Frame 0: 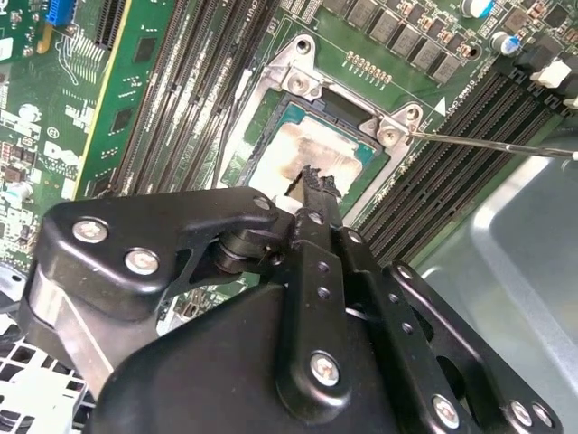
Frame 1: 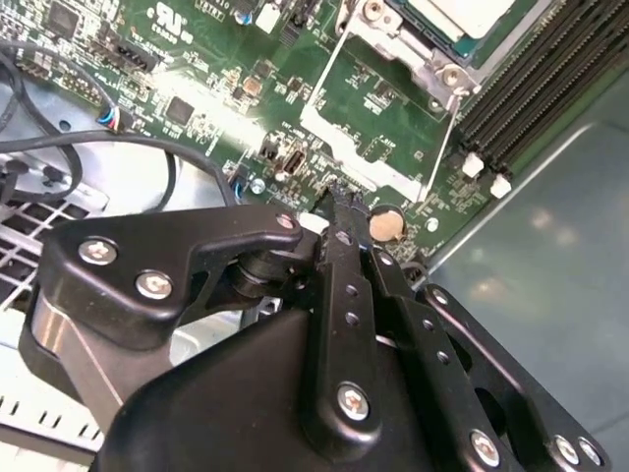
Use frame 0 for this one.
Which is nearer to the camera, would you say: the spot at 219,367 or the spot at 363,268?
The spot at 219,367.
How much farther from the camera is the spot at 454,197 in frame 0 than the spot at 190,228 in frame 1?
9.2 cm.
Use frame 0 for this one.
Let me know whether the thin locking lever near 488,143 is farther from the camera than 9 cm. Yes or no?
Yes.
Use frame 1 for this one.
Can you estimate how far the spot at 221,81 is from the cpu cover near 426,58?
Around 9.3 cm.
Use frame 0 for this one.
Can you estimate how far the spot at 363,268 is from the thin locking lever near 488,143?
Around 6.0 cm.
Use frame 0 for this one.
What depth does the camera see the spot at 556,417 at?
Around 8.6 cm.
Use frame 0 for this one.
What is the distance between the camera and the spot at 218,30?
Around 13.8 cm.
